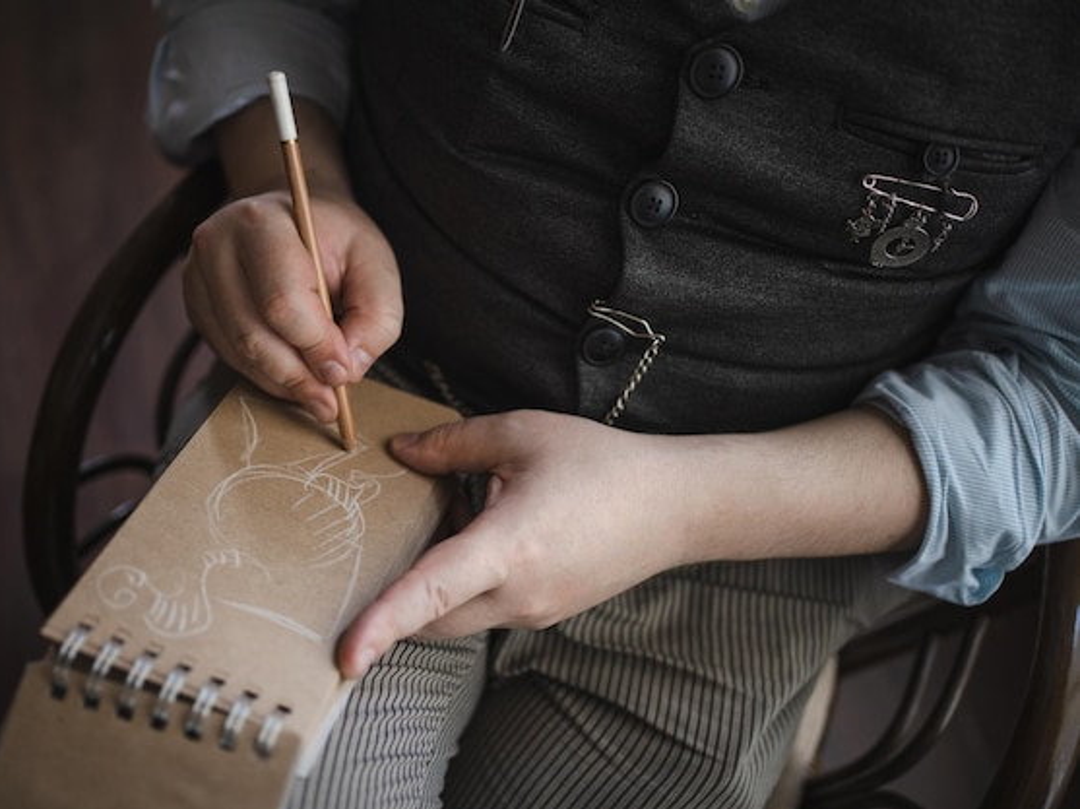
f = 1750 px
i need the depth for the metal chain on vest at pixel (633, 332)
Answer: 77.5 centimeters.
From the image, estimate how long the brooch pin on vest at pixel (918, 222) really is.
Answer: 5.7 centimeters.
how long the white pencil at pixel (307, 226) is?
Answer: 15.3 centimeters.
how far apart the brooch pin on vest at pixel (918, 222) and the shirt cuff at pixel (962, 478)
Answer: 11.6 centimeters.
